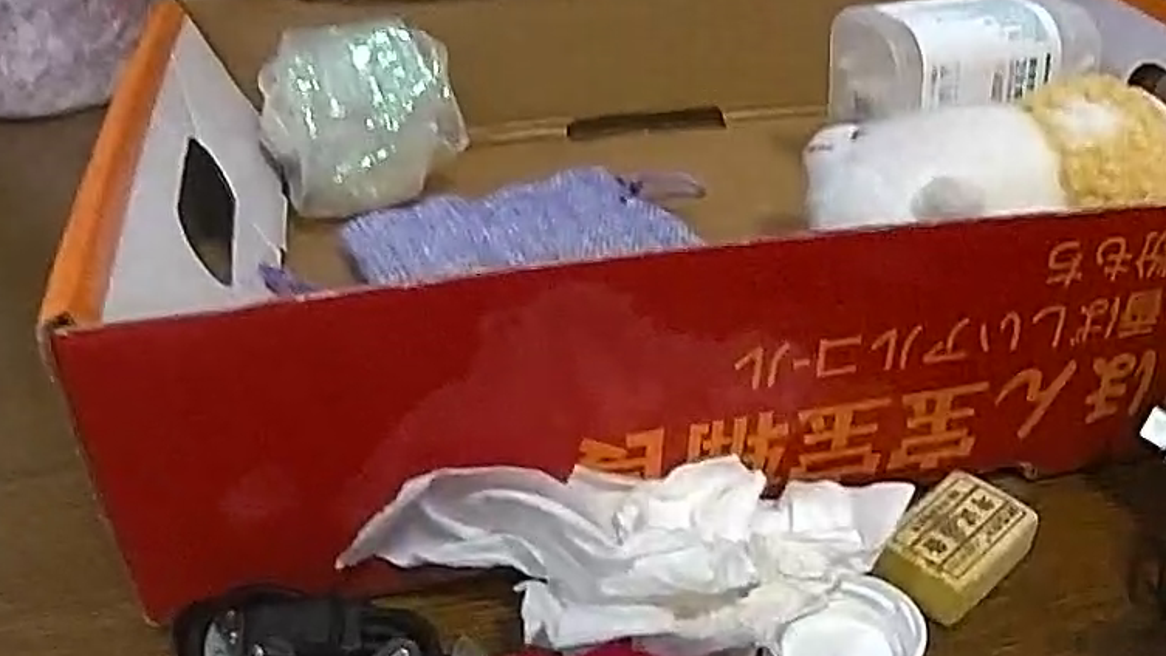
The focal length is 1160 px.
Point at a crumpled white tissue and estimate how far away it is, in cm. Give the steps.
Position in the image: (641, 556)
Endpoints: (363, 526), (828, 592)
Size in pixels = √((828 - 363)² + (592 - 526)²) = 470 px
Real size ≈ 8.1 cm
Depth = focal length × real size / size in pixels = 1160 × 8.1 / 470 = 20.0 cm
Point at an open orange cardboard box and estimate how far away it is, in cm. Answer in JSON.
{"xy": [705, 372], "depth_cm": 20.6}
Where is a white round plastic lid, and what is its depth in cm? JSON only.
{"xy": [843, 649], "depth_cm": 20.0}
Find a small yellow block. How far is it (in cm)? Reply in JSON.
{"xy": [956, 548], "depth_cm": 21.7}
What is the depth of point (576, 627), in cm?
18.1
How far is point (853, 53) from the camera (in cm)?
33.6
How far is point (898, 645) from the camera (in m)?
0.202
